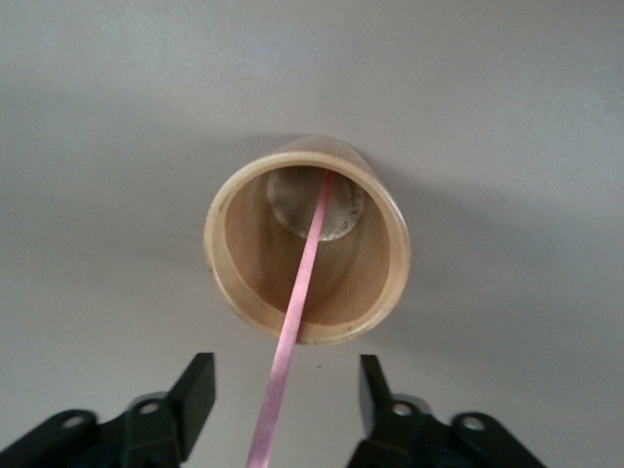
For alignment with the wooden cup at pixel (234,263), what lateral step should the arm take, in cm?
That's 2.4 cm left.
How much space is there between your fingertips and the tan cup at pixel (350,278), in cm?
That's about 6.3 cm.
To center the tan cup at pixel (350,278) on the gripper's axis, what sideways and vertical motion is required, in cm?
Move 3.1 cm right and 3.1 cm up.
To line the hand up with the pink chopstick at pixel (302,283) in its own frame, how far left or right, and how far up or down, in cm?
Go 0.5 cm right and 3.6 cm up.
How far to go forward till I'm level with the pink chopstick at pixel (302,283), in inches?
Approximately 0.7 in.
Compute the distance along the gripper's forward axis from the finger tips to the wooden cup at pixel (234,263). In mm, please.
About 8 mm along the axis.
